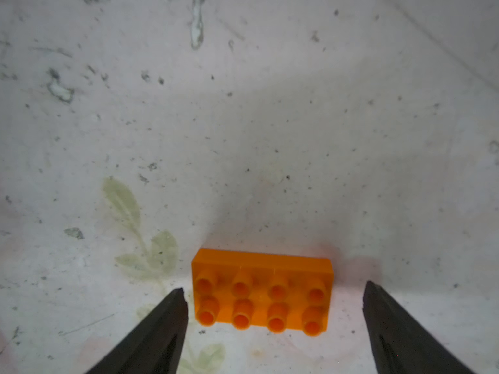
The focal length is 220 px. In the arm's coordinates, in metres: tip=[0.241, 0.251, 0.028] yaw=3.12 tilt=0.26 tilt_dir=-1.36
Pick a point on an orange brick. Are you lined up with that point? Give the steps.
Orange brick: pixel (261, 290)
Spot straight below the gripper: (275, 299)
Error right in the image ≈ -0.007 m
Error up in the image ≈ 0.003 m
Image right, in the arm's axes = (cos(yaw), sin(yaw)) = (cos(3.12), sin(3.12)) = (-1.000, 0.022)
Image up, in the arm's axes = (-sin(yaw), cos(yaw)) = (-0.022, -1.000)
Move = error right × image right + error up × image up = -0.007 × (-1.000, 0.022) + 0.003 × (-0.022, -1.000) = (0.007, -0.003) m
New position = tip + move = (0.241, 0.251) + (0.007, -0.003) = (0.248, 0.248) m
Length of the move = √(0.007² + (-0.003)²) = 0.008 m
Lined up (within 0.02 m)? 0.008 < 0.02, so yes
